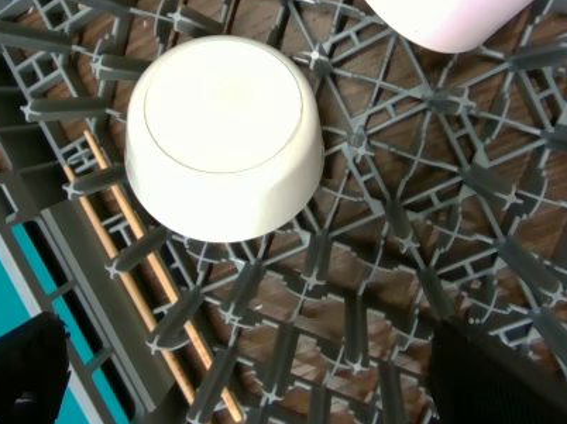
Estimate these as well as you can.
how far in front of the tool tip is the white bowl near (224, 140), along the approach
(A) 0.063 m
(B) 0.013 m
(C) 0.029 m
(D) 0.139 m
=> D
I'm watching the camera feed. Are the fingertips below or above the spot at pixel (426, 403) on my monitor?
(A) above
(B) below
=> A
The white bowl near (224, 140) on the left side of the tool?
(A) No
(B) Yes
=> B
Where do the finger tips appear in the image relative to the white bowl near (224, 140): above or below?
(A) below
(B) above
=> A
